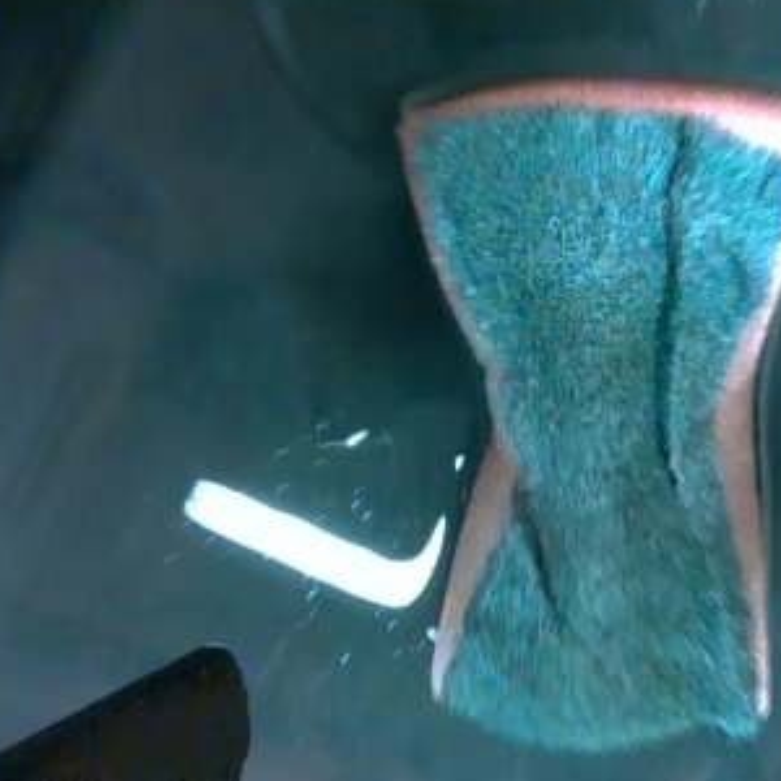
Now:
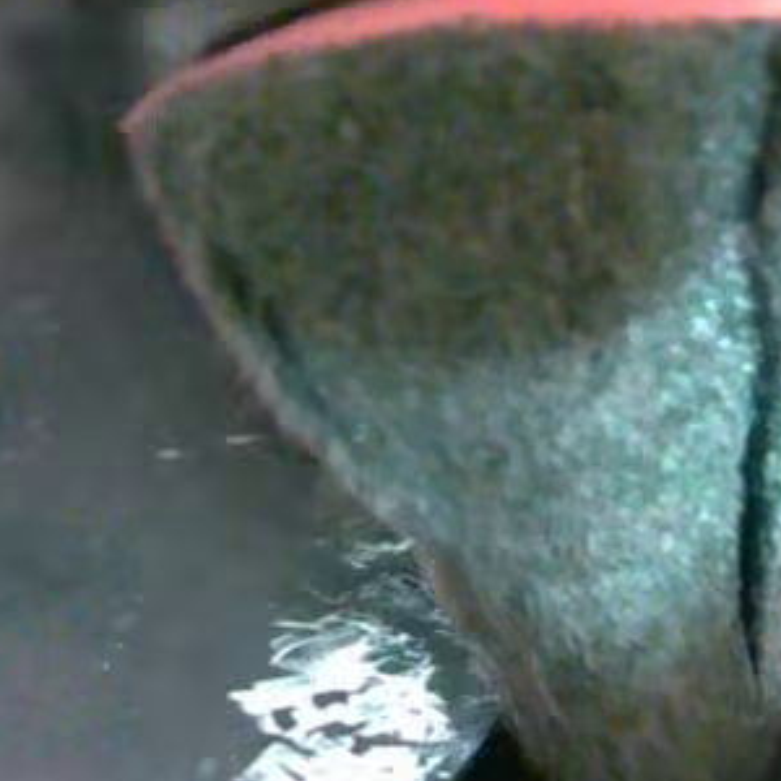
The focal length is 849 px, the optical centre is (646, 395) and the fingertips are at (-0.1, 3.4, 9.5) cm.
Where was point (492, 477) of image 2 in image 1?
[544, 297]
